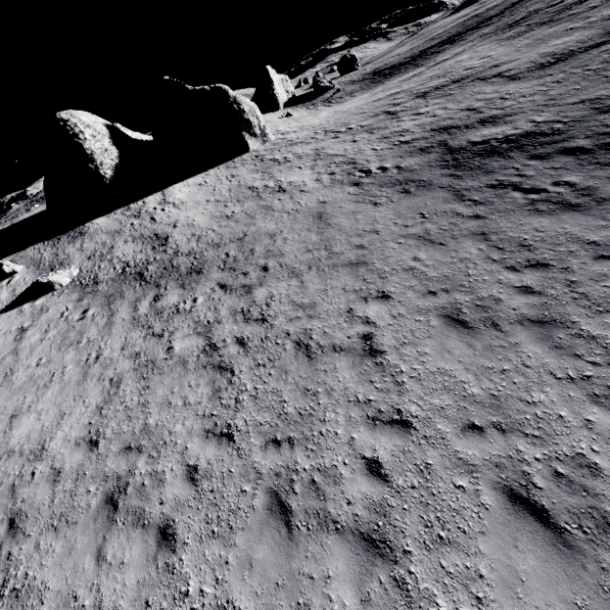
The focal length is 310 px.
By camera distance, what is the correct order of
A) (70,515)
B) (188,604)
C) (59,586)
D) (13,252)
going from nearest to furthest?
(188,604) → (59,586) → (70,515) → (13,252)

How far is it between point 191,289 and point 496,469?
12.4 metres

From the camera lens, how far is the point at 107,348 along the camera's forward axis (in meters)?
12.1

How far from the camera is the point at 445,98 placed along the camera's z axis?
2284 cm

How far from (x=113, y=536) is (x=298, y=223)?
13150 millimetres

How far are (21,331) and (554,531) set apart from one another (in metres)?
19.5

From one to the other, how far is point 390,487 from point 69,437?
29.8ft

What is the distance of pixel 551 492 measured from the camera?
189 inches

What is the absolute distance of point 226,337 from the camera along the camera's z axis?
10579 millimetres

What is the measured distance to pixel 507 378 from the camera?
20.9ft

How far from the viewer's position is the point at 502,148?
1404 centimetres

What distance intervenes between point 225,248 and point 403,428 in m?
12.6

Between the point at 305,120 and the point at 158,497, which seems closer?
the point at 158,497

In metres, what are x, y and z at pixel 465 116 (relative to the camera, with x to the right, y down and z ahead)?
(9.65, -11.36, 18.71)

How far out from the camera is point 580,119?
43.5 feet

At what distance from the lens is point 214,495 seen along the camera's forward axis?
6.59 meters

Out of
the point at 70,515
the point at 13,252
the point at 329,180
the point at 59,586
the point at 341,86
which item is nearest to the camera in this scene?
the point at 59,586

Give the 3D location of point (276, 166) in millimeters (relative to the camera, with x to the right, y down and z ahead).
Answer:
(-2156, -10537, 23869)

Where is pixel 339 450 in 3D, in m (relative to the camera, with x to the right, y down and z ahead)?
(0.71, 3.00, 6.45)

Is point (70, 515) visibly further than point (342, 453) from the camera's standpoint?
Yes

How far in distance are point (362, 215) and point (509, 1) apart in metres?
69.9

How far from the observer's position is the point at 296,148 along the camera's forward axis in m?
26.4
